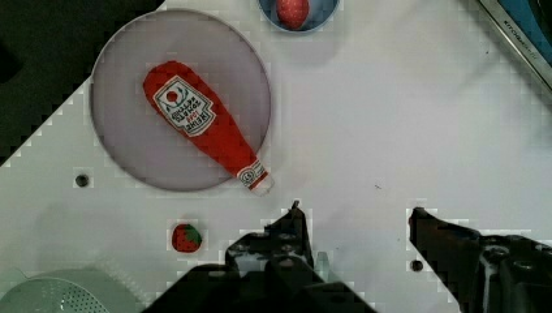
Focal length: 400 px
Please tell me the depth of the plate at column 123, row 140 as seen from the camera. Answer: 21.5 in
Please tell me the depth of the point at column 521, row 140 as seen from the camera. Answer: 22.7 in
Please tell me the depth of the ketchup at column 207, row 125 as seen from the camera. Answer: 20.0 in
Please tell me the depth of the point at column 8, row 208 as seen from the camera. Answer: 21.7 in
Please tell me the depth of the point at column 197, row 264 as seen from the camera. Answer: 21.9 in
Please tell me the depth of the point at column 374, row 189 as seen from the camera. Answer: 22.3 in
